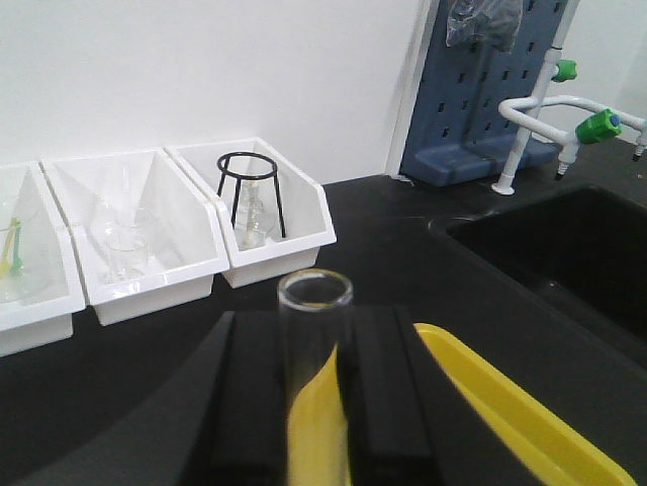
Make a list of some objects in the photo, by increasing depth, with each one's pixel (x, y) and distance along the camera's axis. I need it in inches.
clear glass beaker: [314, 305], 4.1 in
yellow tray: [553, 451], 19.3 in
white plastic bin: [40, 289], 22.2 in
white plastic bin: [185, 248], 26.0 in
black ring stand: [222, 163], 27.6 in
clear glass beaker: [127, 240], 27.7 in
white plastic bin: [309, 227], 27.7 in
clear plastic bag: [496, 23], 34.1 in
white lab faucet: [522, 111], 36.7 in
blue pegboard: [458, 133], 42.2 in
black sink: [583, 251], 45.5 in

